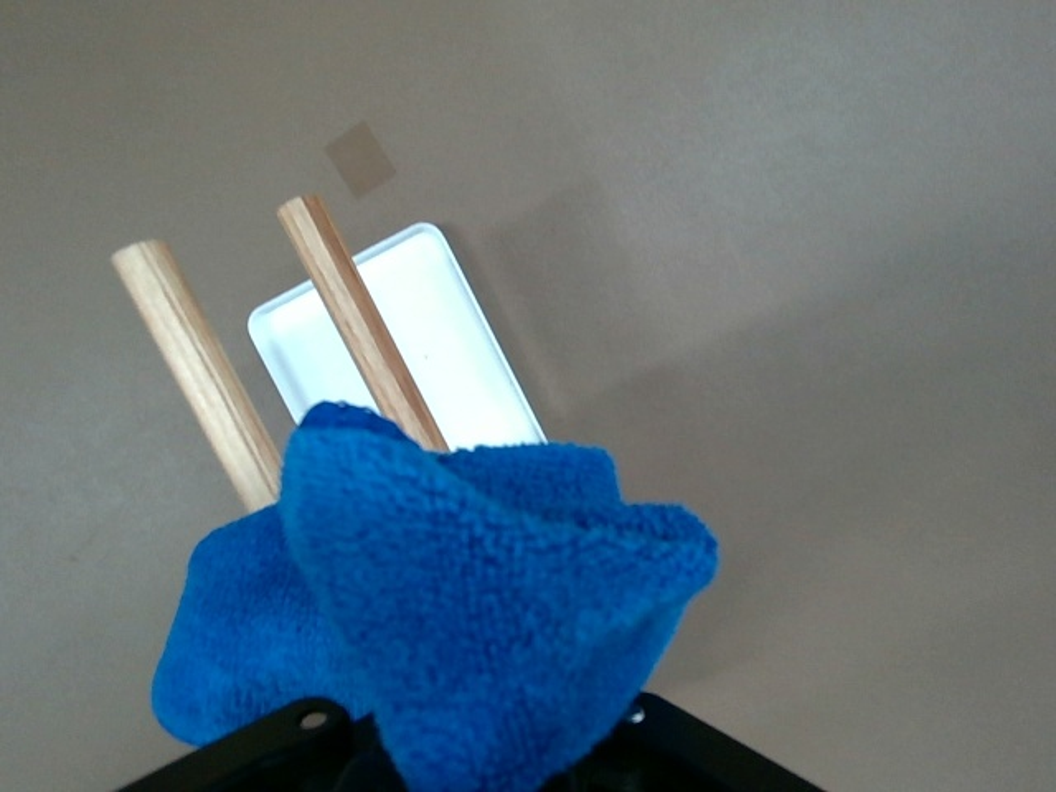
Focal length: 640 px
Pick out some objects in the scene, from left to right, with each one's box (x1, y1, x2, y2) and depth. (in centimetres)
- wooden stick: [112, 241, 279, 512]; 17.8 cm
- white plastic tray: [248, 223, 544, 449]; 30.8 cm
- wooden stick: [277, 196, 447, 450]; 20.3 cm

